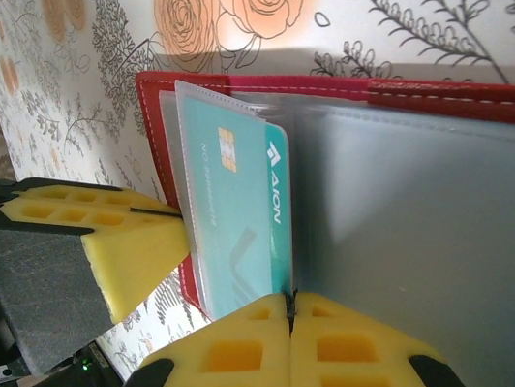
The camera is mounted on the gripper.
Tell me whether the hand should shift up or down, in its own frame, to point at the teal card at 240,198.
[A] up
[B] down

[A] up

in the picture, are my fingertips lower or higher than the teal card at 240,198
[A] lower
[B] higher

[A] lower

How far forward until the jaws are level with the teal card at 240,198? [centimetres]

2.1 cm

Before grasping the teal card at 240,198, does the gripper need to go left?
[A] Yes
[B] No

[A] Yes

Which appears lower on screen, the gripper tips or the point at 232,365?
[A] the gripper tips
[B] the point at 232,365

[B] the point at 232,365

